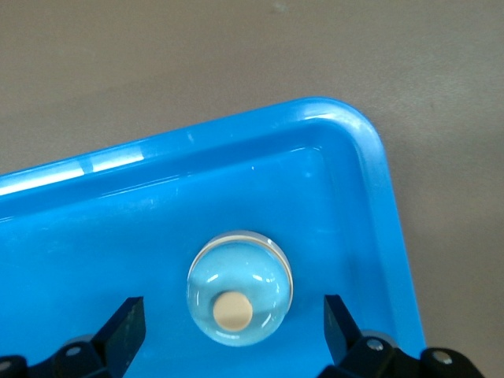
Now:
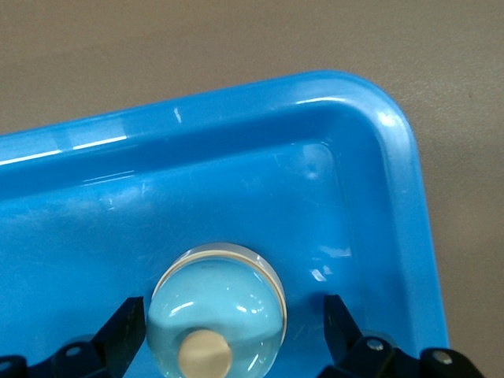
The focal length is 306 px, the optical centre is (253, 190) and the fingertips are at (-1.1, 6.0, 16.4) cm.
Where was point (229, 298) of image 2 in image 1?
[248, 270]
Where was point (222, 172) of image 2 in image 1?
[235, 175]
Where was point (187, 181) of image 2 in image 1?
[204, 185]
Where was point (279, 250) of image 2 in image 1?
[284, 234]
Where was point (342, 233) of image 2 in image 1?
[334, 219]
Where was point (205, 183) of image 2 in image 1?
[221, 185]
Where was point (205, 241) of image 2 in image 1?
[226, 229]
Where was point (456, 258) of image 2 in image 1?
[426, 236]
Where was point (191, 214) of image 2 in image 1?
[213, 209]
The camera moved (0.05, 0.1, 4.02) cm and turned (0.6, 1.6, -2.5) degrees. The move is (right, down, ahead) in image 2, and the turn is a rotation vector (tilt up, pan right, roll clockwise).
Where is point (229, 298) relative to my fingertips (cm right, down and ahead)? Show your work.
Same point in image 1: (248, 270)
Lens distortion: small
Without the rotation = (248, 270) rotated by (-0.6, -1.6, 2.5) degrees = (236, 273)
Disparity in y = 273 − 298 = -25 px
Pixels from centre = 273 − 190 = 83 px
Depth = (focal length × move down − pixels from centre × move ahead) / disparity = (306 × 0.1 − 83 × 4.02) / (-25) = (30.6 − 333.66) / (-25) = -303.06 / (-25) = 12.1 cm
Right of the camera = (x − centre x) × depth / focal length = (229 − 253) × 12.1 / 306 = -0.9 cm
Down from the camera = (y − centre y) × depth / focal length = (298 − 190) × 12.1 / 306 = 4.3 cm
From the fingertips = (right, down, depth) − fingertips = (-0.9, 4.3, 12.1) − (-1.1, 6.0, 16.4) = (0.2, -1.7, -4.3) cm
Would closing now pinch that exact spot? no
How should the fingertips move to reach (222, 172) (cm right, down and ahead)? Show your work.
Same point in image 1: (235, 175)
Lens distortion: small
Without the rotation = (235, 175) rotated by (-0.6, -1.6, 2.5) degrees = (227, 177)
Disparity in x = 227 − 222 = 5 px, too small to triangulate
Estimated depth ≈ 14.6 cm
Right of the camera = (x − centre x) × depth / focal length = (222 − 253) × 14.6 / 306 = -1.5 cm
Down from the camera = (y − centre y) × depth / focal length = (172 − 190) × 14.6 / 306 = -0.9 cm
From the fingertips = (right, down, depth) − fingertips = (-1.5, -0.9, 14.6) − (-1.1, 6.0, 16.4) = (-0.4, -6.9, -1.8) cm
Would closing now pinch that exact spot? no
